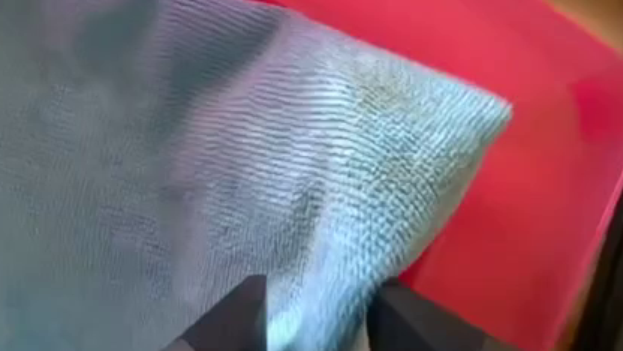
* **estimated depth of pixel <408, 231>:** 10.6 centimetres.
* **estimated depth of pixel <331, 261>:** 10.5 centimetres.
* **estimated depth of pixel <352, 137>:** 11.4 centimetres.
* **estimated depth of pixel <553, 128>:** 21.9 centimetres.
